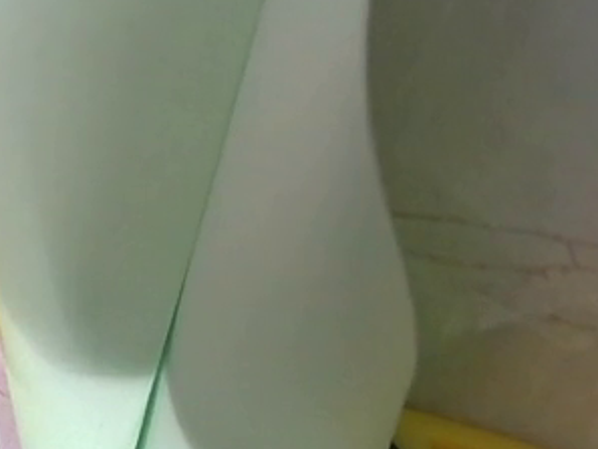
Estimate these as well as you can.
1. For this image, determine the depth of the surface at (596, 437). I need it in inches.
From the lens, the surface at (596, 437) is about 3.2 inches away.
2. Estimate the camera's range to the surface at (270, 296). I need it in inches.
Along the camera's viewing axis, the surface at (270, 296) is 3.2 inches out.
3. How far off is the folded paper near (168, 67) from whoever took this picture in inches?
Relative to the camera, the folded paper near (168, 67) sits at a depth of 3.1 inches.
